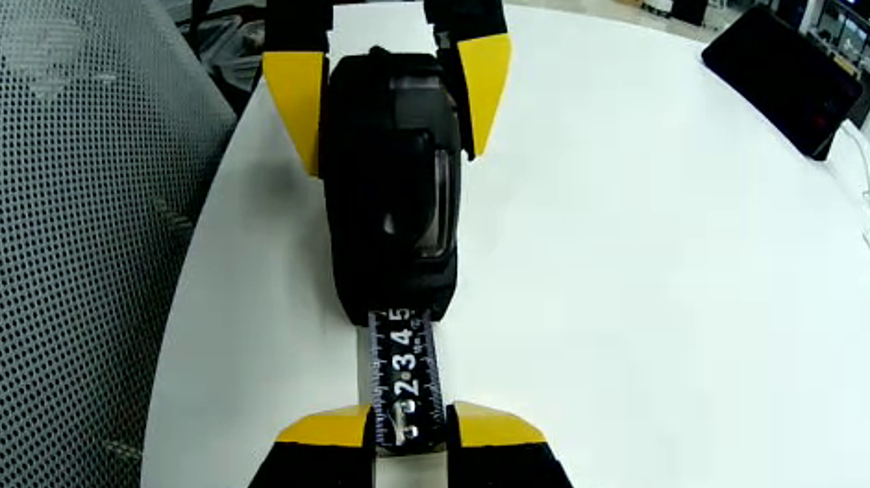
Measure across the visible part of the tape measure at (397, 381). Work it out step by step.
Actual size ≈ 2.2 cm
Opposite edges: (373, 384), (438, 378)
Size in the image = √((438 - 373)² + (384 - 378)²) = 65 px
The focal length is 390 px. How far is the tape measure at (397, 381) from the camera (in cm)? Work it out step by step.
Distance from the camera = focal length × actual size / size in the image = 390 × 2.2 / 65 = 13.2 cm
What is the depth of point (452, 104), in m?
0.118
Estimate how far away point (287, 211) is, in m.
0.193
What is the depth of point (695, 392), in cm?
12.3
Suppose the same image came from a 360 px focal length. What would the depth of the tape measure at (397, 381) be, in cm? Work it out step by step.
Distance from the camera = focal length × actual size / size in the image = 360 × 2.2 / 65 = 12.2 cm
